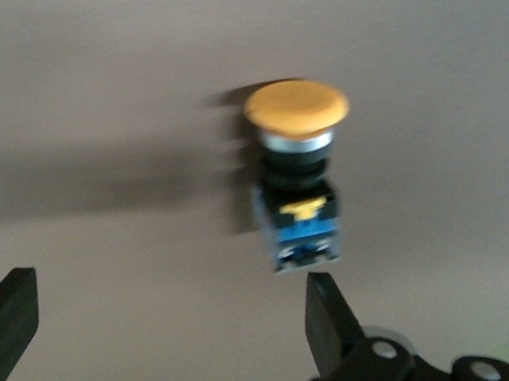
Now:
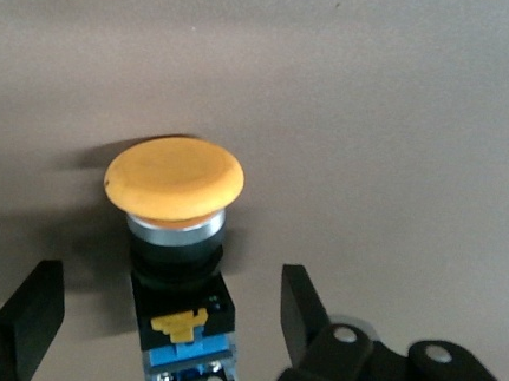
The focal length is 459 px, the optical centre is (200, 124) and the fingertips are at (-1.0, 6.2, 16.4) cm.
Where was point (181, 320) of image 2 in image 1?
[301, 205]
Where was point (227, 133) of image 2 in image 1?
[328, 76]
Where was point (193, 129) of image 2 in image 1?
[304, 72]
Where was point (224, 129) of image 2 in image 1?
[327, 72]
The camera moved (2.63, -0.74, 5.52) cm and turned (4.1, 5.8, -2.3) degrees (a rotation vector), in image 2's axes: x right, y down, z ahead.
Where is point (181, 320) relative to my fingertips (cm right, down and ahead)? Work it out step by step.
Match in image 1: (301, 205)
Lens distortion: small
Corrected for the turn = (301, 205) rotated by (-4.1, -5.8, 2.3) degrees = (250, 241)
Shift in y = 241 - 320 = -79 px
Pixels from centre = 241 - 124 = 117 px
Depth = (focal length · move down - pixels from centre · move ahead) / shift = (459 · (-0.74) - 117 · 5.52) / (-79) = (-339.66 - 645.84) / (-79) = -985.5 / (-79) = 12.5 cm
Right of the camera = (x - centre x) · depth / focal length = (181 - 200) · 12.5 / 459 = -0.5 cm
Down from the camera = (y - centre y) · depth / focal length = (320 - 124) · 12.5 / 459 = 5.3 cm
From the fingertips = (right, down, depth) - fingertips = (-0.5, 5.3, 12.5) - (-1.0, 6.2, 16.4) = (0.5, -0.9, -3.9) cm
Would the fingertips close on that exact spot? maybe
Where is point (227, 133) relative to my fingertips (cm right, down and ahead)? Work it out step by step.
Match in image 1: (328, 76)
Lens distortion: small
Corrected for the turn = (328, 76) rotated by (-4.1, -5.8, 2.3) degrees = (280, 114)
Shift in x = 280 - 227 = 53 px
Pixels from centre = 280 - 200 = 80 px
Depth = (focal length · move right - pixels from centre · move ahead) / shift = (459 · 2.63 - 80 · 5.52) / 53 = (1207.17 - 441.6) / 53 = 765.57 / 53 = 14.4 cm
Right of the camera = (x - centre x) · depth / focal length = (227 - 200) · 14.4 / 459 = 0.8 cm
Down from the camera = (y - centre y) · depth / focal length = (133 - 124) · 14.4 / 459 = 0.3 cm
From the fingertips = (right, down, depth) - fingertips = (0.8, 0.3, 14.4) - (-1.0, 6.2, 16.4) = (1.8, -5.9, -2.0) cm
Would the fingertips close on that exact spot? no
